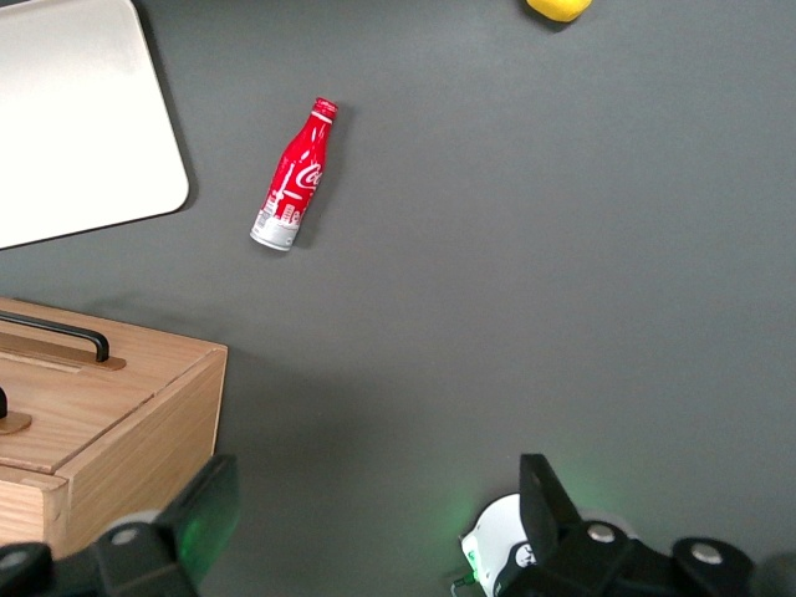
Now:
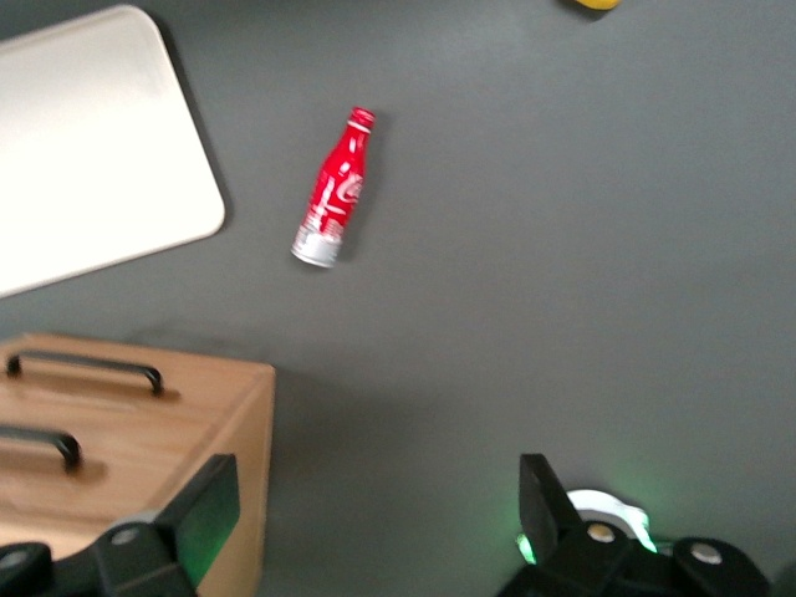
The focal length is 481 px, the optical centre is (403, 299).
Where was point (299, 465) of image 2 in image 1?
[246, 447]
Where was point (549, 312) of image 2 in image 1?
[499, 312]
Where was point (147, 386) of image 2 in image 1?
[91, 350]
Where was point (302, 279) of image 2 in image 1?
[260, 261]
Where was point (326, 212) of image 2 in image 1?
[284, 196]
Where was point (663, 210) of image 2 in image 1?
[615, 220]
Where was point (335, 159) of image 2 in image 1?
[296, 147]
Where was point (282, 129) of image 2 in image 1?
[250, 115]
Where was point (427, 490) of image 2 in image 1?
[371, 482]
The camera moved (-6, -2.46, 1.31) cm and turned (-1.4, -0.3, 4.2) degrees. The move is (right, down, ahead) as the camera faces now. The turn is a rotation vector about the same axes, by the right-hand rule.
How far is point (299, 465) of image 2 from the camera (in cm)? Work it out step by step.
In image 1: (246, 447)
Lens distortion: small
Without the rotation = (246, 447) rotated by (1.4, 0.3, -4.2) degrees = (261, 445)
Shift in x = 261 - 299 = -38 px
Pixels from centre = 261 - 403 = -142 px
Depth = (focal length * move right - pixels from centre * move ahead) / shift = (481 * (-6) - (-142) * 1.31) / (-38) = (-2886 - (-186.02)) / (-38) = -2699.98 / (-38) = 71.1 cm
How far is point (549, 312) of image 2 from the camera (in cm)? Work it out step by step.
In image 1: (499, 312)
Lens distortion: small
Without the rotation = (499, 312) rotated by (1.4, 0.3, -4.2) degrees = (502, 293)
Shift in x = 502 - 549 = -47 px
Pixels from centre = 502 - 403 = 99 px
Depth = (focal length * move right - pixels from centre * move ahead) / shift = (481 * (-6) - 99 * 1.31) / (-47) = (-2886 - 129.69) / (-47) = -3015.69 / (-47) = 64.2 cm
